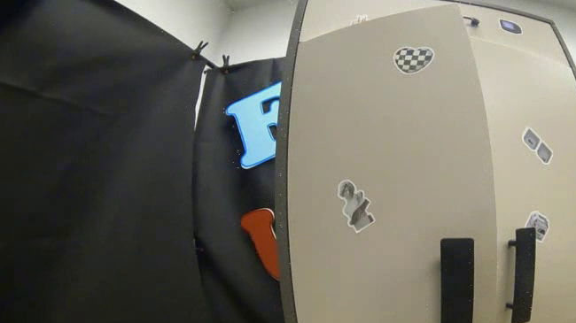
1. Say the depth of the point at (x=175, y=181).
87.6 centimeters
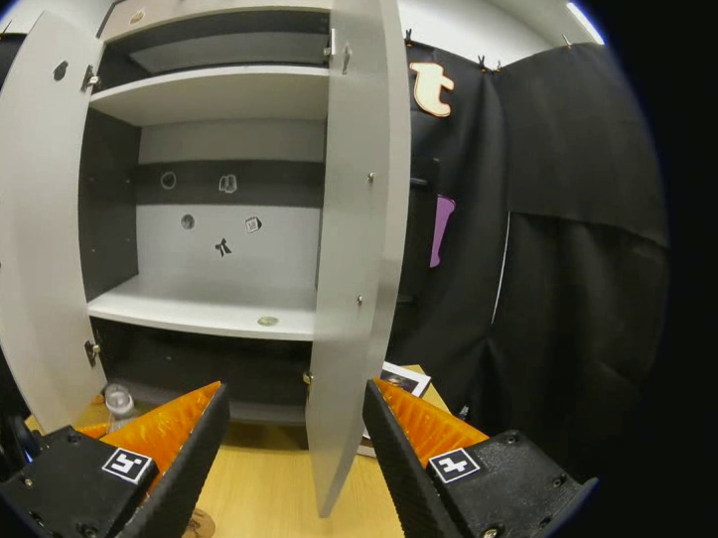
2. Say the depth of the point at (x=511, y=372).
106.8 centimeters
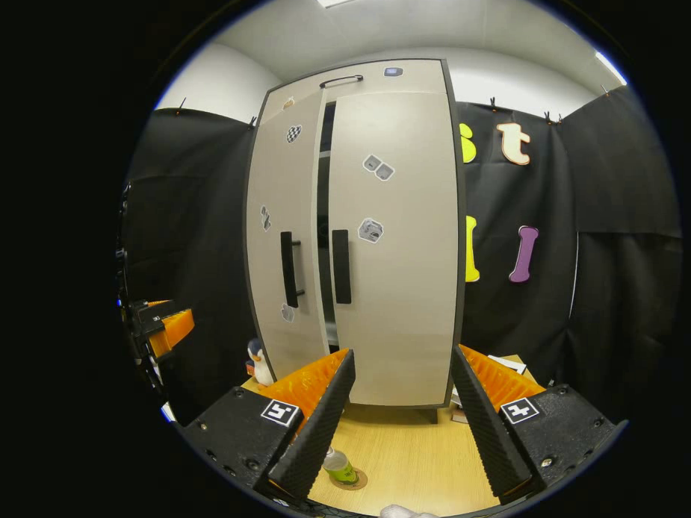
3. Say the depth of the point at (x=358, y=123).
36.6 centimeters
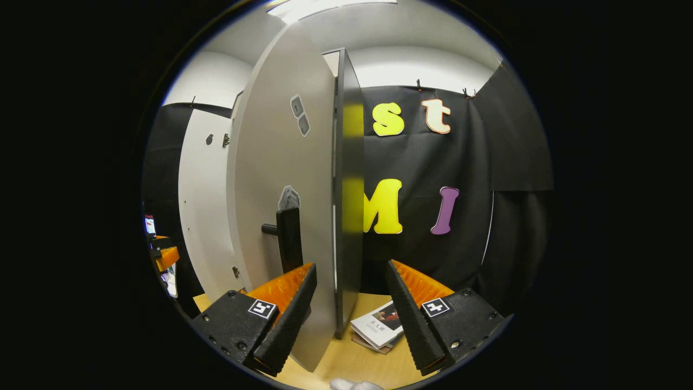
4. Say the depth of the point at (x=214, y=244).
43.0 centimeters
